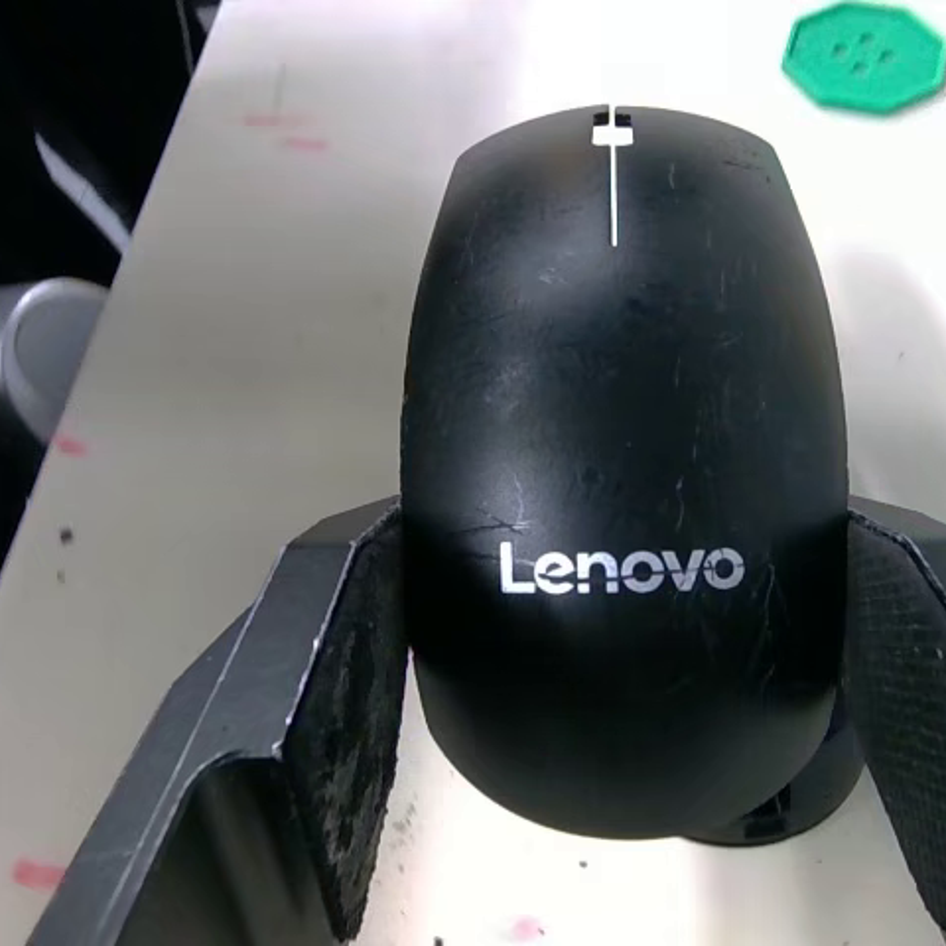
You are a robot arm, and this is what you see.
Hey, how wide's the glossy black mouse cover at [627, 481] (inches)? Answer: About 2.1 in.
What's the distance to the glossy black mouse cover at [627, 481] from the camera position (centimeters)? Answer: Looks like 8.2 cm.
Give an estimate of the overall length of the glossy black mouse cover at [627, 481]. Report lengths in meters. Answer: 0.093 m, roughly.
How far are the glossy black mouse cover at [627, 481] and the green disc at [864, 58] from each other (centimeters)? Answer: Just about 21.6 cm.
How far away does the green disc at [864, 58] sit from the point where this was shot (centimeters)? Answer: The green disc at [864, 58] sits about 23.2 cm away.
